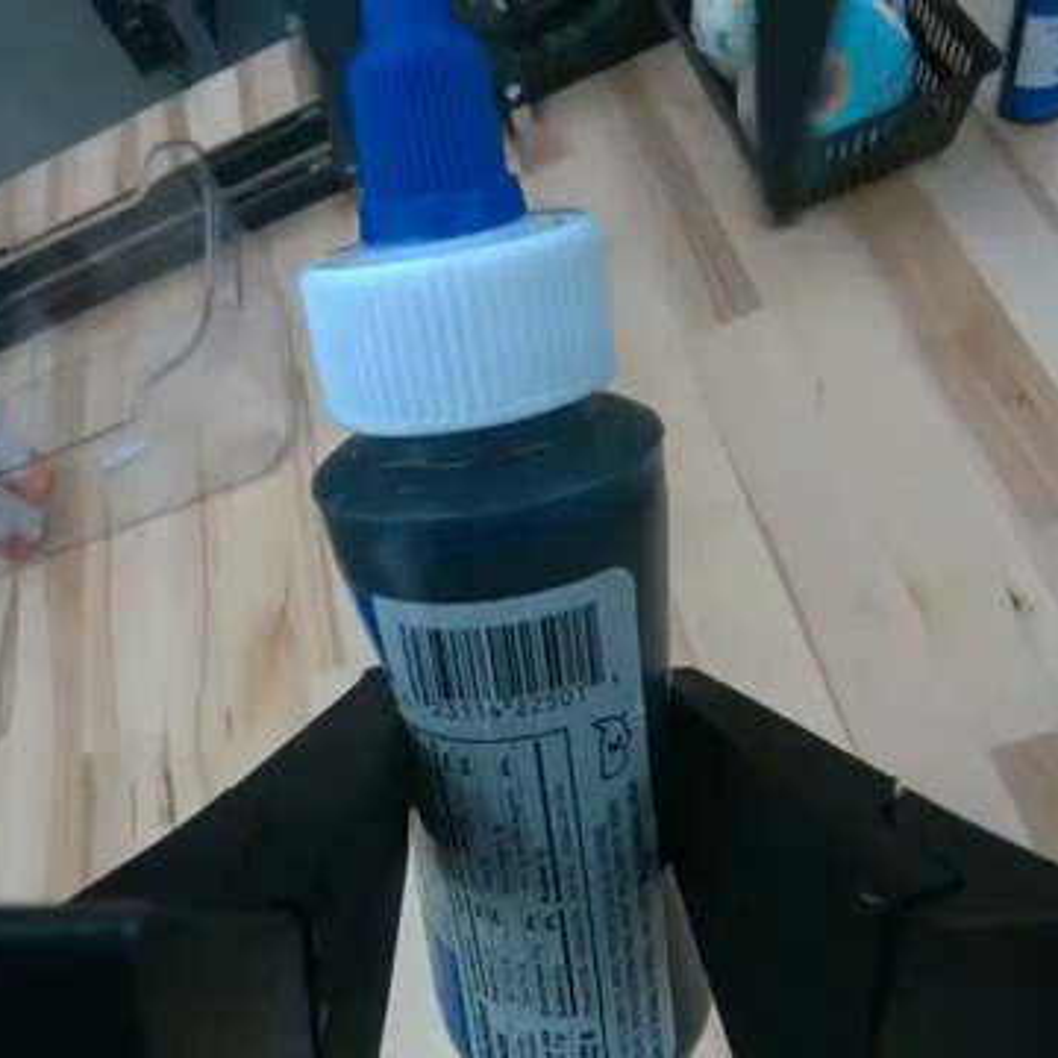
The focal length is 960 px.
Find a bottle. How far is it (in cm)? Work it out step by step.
Location: (492, 483)
Edges: (331, 542), (665, 516)
Apparent size = √((665 - 331)² + (542 - 516)²) = 335 px
Physical size ≈ 3.0 cm
Distance = focal length · physical size / apparent size = 960 · 3.0 / 335 = 8.6 cm
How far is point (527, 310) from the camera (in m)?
0.077
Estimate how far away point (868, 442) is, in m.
0.415
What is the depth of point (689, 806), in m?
0.092
